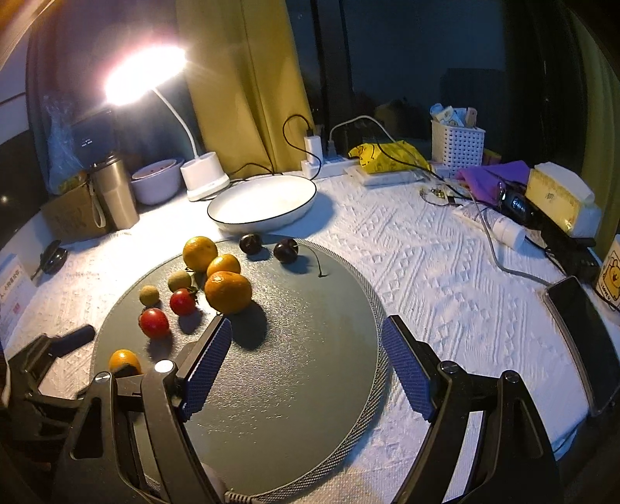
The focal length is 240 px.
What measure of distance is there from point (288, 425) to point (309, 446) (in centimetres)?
2.1

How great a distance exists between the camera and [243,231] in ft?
1.028

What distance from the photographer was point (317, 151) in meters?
0.473

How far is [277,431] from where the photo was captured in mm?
128

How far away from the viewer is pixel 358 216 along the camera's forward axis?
340 millimetres

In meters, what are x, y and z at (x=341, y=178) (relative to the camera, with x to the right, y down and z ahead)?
(0.068, -0.151, 0.462)

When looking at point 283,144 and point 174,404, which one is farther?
point 283,144

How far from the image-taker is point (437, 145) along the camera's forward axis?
41.6cm

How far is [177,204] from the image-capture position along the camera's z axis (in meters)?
0.473

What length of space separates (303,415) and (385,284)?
0.481ft

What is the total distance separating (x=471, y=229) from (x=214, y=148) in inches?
21.61

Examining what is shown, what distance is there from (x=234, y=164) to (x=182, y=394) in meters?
0.559

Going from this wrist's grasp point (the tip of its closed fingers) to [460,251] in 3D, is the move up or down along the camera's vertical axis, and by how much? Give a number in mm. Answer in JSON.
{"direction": "up", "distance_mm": 39}

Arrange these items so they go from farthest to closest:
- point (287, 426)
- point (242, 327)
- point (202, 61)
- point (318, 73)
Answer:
point (318, 73), point (202, 61), point (242, 327), point (287, 426)

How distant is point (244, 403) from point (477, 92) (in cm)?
91.3

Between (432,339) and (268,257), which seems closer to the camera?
(432,339)

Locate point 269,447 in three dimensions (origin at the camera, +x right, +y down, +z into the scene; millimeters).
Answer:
(-25, 128, 117)

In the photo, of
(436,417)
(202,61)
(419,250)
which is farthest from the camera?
(202,61)

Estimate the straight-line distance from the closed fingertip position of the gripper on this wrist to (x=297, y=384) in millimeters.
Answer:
65

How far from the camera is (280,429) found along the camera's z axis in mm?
129

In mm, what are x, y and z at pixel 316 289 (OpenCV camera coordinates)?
(9, 35, 231)

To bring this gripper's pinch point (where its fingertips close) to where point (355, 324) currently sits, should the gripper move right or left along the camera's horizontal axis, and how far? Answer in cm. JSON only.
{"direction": "right", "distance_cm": 4.0}

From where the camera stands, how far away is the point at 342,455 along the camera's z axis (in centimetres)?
11.0

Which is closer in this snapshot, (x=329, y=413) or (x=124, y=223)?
(x=329, y=413)

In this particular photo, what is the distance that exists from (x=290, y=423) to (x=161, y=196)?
0.532 metres

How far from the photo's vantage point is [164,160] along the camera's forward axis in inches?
20.13

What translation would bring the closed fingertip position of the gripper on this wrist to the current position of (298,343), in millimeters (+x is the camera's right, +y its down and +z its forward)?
(-8, 37, 56)
